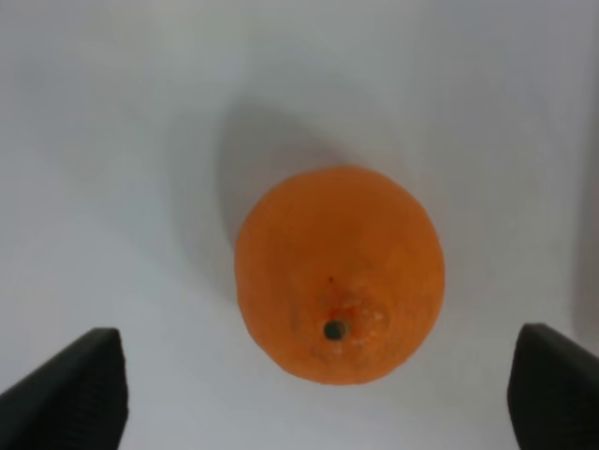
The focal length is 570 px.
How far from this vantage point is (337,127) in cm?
24.5

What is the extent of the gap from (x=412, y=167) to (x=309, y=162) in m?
0.046

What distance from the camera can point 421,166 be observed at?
0.251 meters

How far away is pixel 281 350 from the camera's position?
0.664 feet

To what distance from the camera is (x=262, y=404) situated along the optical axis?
268mm

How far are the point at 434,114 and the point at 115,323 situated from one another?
6.61 inches

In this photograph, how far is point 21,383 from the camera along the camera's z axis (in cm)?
9.7

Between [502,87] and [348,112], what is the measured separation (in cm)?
6.7

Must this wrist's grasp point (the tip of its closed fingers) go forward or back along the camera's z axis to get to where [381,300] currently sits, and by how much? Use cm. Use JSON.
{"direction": "forward", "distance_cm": 5.6}

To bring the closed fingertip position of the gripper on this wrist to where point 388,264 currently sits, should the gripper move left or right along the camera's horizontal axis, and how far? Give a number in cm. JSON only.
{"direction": "right", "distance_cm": 2.4}

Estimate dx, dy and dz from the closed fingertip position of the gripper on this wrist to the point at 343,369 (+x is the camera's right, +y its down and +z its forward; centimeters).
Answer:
(0.9, 1.7, 6.7)

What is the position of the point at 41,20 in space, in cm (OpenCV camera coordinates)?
(-10.5, -8.3, 22.8)

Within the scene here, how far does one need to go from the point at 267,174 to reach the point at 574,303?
0.514 ft

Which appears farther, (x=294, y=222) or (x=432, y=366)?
(x=432, y=366)

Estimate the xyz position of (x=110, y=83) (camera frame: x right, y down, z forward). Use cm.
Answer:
(-8.0, -5.9, 23.4)

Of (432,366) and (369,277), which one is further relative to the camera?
(432,366)

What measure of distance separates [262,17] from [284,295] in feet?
0.387

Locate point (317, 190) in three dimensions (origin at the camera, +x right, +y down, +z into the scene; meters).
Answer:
(0.005, -0.014, 0.204)

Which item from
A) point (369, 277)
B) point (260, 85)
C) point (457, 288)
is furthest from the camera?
point (457, 288)

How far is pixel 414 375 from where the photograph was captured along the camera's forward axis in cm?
27.1

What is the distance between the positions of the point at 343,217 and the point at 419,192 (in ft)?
0.241

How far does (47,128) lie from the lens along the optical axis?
236 millimetres

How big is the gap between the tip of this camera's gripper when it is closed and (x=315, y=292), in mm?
57

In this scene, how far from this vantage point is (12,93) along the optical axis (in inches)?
9.13

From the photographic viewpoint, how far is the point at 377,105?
24.4 cm

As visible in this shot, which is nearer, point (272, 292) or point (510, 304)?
point (272, 292)

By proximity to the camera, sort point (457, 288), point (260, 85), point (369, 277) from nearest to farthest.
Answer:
point (369, 277) < point (260, 85) < point (457, 288)
